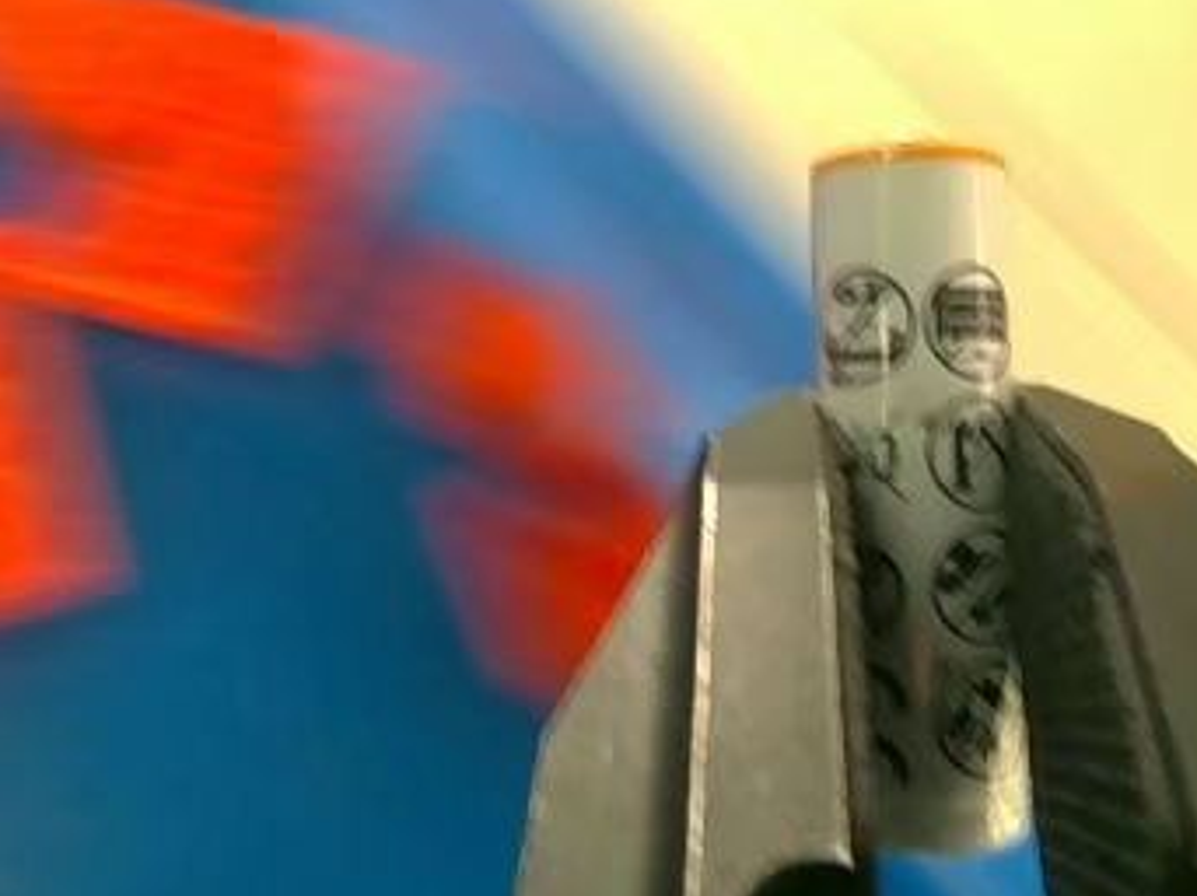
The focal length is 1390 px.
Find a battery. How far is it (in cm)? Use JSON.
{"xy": [908, 211], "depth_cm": 9.5}
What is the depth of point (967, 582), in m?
0.09
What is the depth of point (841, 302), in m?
0.10
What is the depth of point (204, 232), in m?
0.21
